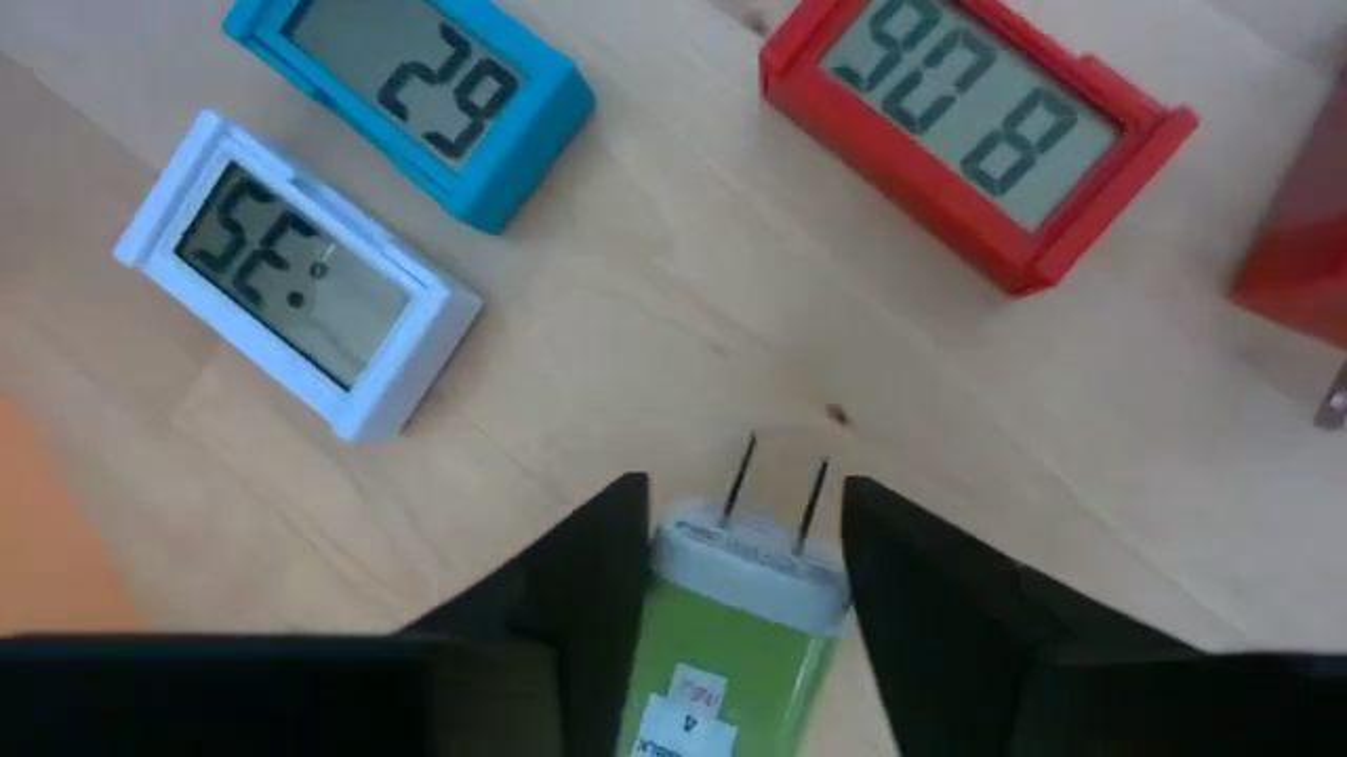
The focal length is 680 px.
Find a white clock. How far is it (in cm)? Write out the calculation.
Pixel: (295, 274)
Endpoints: (158, 180), (431, 383)
Size in pixels = √((431 - 158)² + (383 - 180)²) = 340 px
True size ≈ 6.5 cm
Distance = focal length × true size / size in pixels = 680 × 6.5 / 340 = 13.0 cm
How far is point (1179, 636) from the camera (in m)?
0.120
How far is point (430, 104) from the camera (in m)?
0.126
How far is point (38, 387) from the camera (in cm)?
15.2
